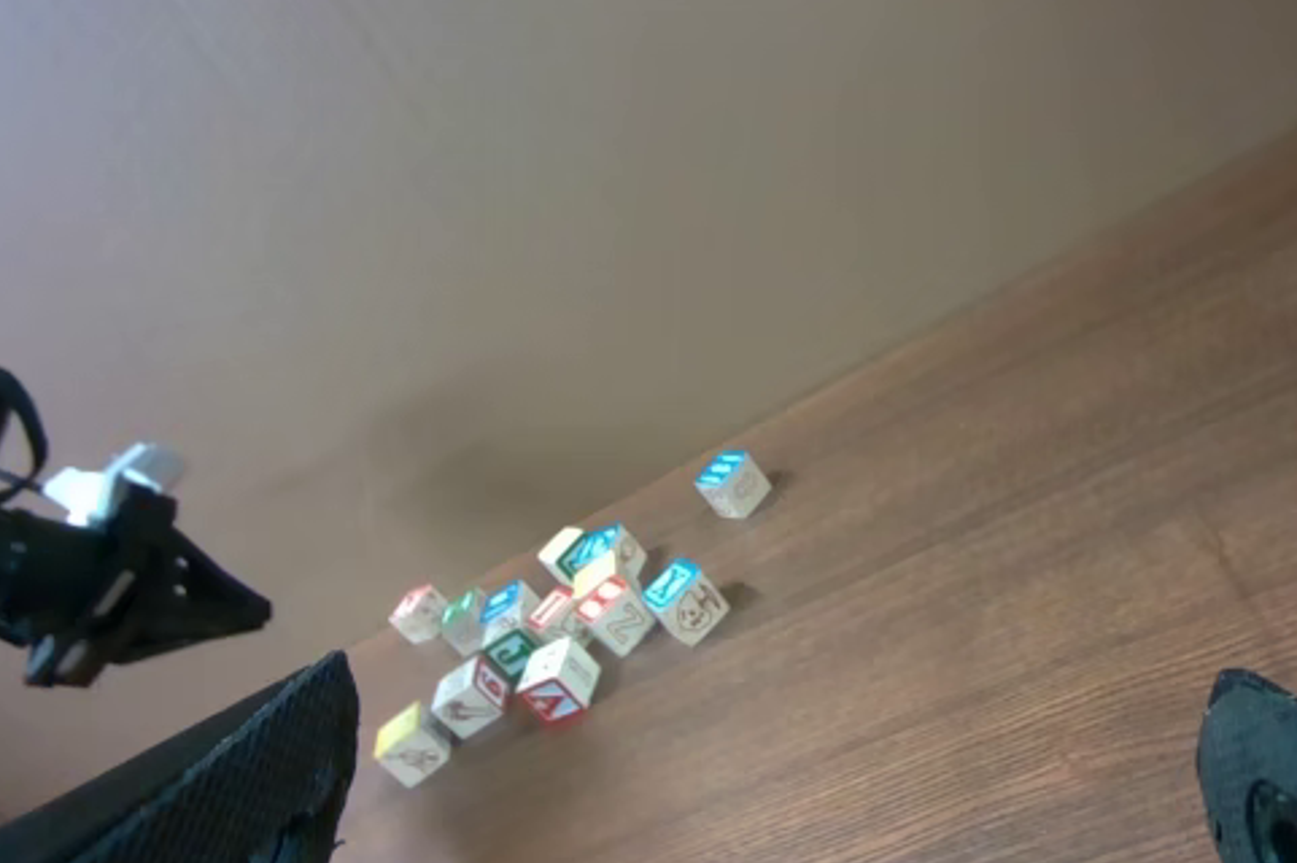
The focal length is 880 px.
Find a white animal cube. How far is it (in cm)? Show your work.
Pixel: (683, 597)
Edge pixels: (661, 577), (711, 626)
Apparent size = √((711 − 661)² + (626 − 577)²) = 70 px
True size ≈ 3.7 cm
Distance = focal length × true size / apparent size = 880 × 3.7 / 70 = 46.5 cm
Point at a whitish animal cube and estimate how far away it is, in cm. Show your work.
Pixel: (556, 689)
Edge pixels: (533, 708), (588, 653)
Apparent size = √((588 − 533)² + (708 − 653)²) = 78 px
True size ≈ 4.0 cm
Distance = focal length × true size / apparent size = 880 × 4.0 / 78 = 45.1 cm
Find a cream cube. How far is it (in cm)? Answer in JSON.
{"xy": [473, 689], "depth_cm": 51.3}
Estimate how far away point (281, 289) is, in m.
0.62
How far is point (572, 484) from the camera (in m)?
0.69
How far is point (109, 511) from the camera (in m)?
0.46
